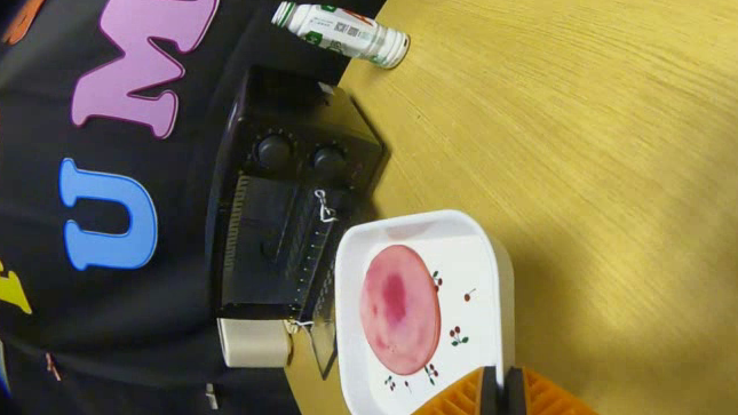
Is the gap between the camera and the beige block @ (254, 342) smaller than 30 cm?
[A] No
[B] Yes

[A]

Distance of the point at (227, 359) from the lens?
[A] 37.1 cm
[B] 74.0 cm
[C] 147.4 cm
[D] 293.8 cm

[B]

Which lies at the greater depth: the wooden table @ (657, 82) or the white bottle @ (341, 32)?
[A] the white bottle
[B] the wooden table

[A]

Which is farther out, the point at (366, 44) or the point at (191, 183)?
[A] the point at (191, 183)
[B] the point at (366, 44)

[A]

